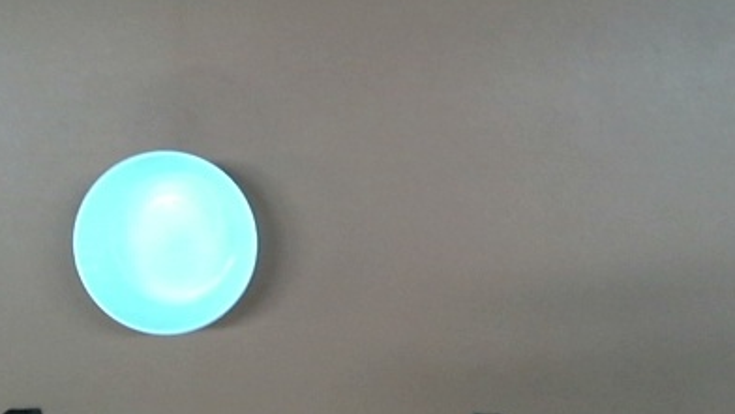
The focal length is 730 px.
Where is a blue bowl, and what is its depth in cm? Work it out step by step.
Location: (164, 244)
Endpoints: (74, 242), (259, 242)
Span in the image = 259 - 74 = 185 px
Actual span: about 12.4 cm
Depth = focal length * actual span / span in the image = 730 * 12.4 / 185 = 48.9 cm
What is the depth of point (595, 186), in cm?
52.7
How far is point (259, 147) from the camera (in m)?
0.523
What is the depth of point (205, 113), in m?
0.523
